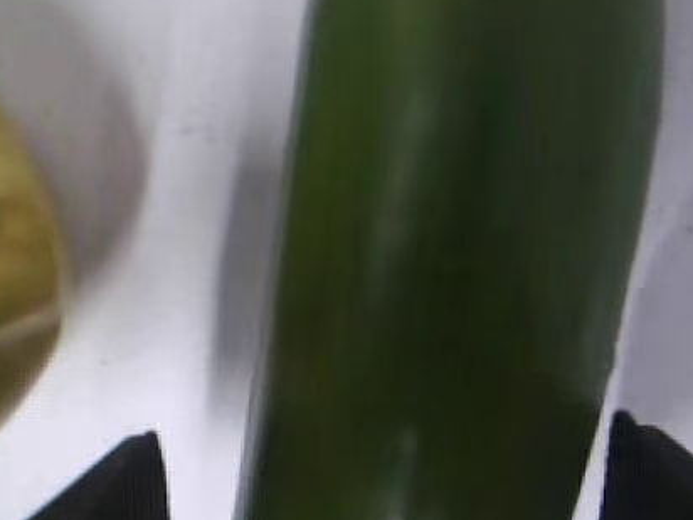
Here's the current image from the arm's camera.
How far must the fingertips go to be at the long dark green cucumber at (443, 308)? Roughly 0.04m
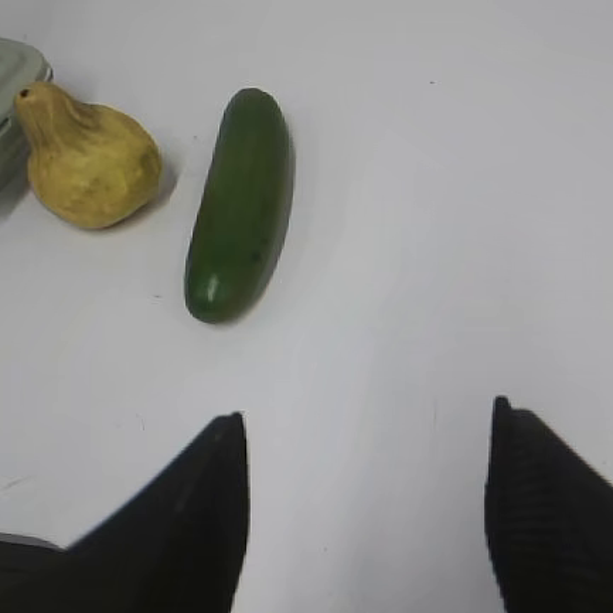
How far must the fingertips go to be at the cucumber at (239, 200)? Roughly 0.31m
